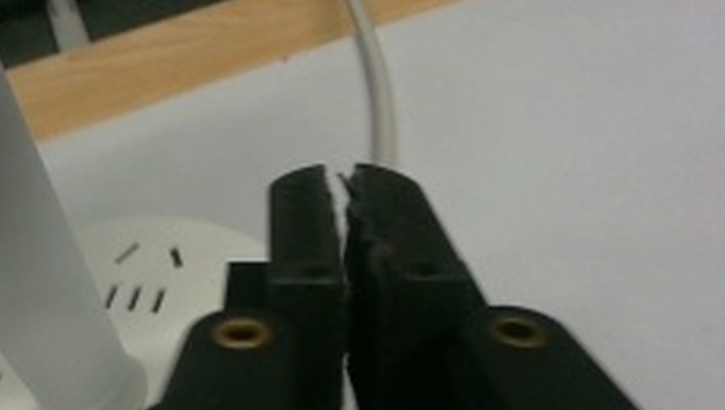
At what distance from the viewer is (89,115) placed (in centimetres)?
29.6

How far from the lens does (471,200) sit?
0.23 meters

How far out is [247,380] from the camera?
63 mm

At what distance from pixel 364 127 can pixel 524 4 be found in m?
0.11

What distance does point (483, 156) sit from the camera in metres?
0.24

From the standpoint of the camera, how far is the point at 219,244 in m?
0.18

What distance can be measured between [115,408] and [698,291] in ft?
0.53

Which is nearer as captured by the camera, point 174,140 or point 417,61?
point 174,140

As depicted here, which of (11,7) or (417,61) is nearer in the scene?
(417,61)

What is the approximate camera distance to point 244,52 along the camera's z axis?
1.068ft

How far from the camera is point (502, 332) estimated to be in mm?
73

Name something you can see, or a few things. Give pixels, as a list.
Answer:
- white cord [373, 74]

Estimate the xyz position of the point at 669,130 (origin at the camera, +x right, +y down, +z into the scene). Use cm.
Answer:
(10.6, -2.6, 25.4)

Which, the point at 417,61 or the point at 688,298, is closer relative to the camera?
the point at 688,298

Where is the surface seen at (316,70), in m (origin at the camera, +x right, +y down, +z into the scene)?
(-0.019, -0.055, 0.281)

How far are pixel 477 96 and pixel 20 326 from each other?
0.20 metres

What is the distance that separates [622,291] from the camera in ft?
0.67

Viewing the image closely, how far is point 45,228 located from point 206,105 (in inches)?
6.58
